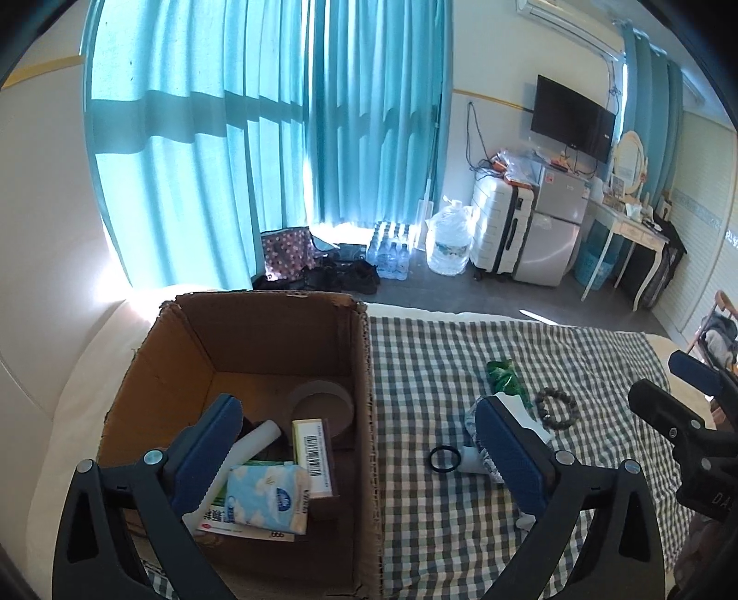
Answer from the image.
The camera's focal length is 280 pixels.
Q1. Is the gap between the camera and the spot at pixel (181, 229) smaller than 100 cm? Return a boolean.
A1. true

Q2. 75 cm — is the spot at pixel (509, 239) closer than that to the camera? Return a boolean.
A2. false

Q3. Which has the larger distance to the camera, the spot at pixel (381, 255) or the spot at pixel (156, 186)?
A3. the spot at pixel (381, 255)

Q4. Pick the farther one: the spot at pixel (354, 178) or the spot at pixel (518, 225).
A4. the spot at pixel (354, 178)

